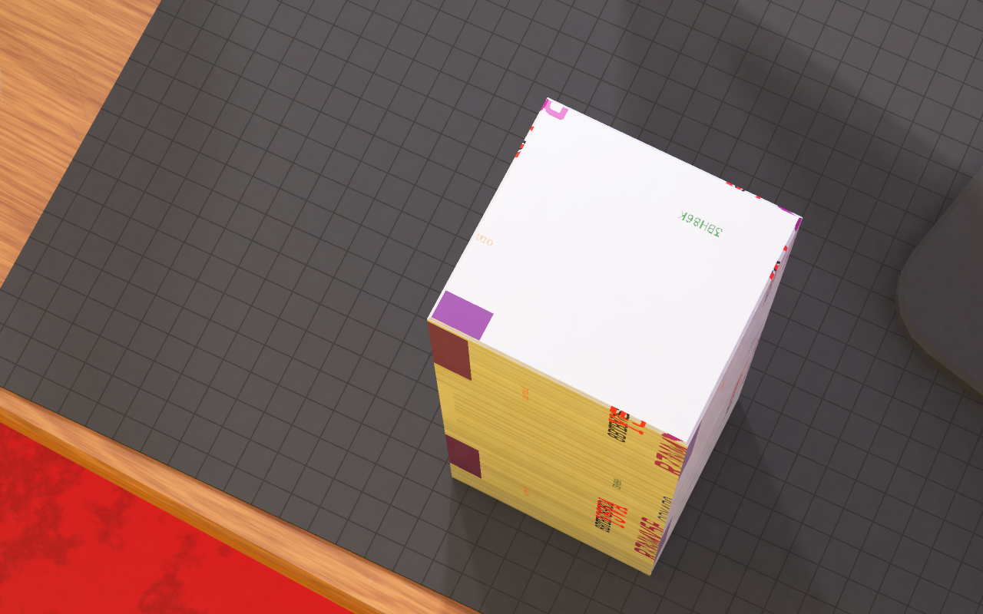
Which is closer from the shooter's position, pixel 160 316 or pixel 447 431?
pixel 447 431

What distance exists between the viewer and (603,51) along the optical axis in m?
0.80

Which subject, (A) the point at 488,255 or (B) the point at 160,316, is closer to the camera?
(A) the point at 488,255

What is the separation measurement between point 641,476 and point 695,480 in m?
0.12

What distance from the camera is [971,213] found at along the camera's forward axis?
76.4 cm

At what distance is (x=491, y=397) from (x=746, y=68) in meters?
0.23

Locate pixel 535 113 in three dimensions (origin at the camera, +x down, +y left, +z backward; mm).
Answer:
(-67, -15, -788)

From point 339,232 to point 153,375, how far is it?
0.262ft

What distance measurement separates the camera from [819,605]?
73.7 cm

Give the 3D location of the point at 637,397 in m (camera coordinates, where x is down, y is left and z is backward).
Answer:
(0.023, -0.037, -0.564)

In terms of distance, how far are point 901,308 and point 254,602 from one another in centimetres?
90.4

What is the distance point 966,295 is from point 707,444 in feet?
0.41

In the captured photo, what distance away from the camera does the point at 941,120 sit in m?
0.79

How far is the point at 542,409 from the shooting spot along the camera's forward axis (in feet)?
1.97

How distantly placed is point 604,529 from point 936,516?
4.63 inches

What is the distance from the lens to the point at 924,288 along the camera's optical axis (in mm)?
757

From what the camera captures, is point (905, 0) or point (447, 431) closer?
point (447, 431)

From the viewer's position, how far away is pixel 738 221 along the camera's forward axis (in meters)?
0.58

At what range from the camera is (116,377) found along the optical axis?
0.76 m

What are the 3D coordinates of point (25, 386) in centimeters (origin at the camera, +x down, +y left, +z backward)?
(2.7, 15.7, -76.3)

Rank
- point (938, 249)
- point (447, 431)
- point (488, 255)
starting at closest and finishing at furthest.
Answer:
point (488, 255) → point (447, 431) → point (938, 249)

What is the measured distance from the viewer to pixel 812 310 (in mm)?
766

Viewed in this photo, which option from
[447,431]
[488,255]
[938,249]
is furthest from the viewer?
[938,249]
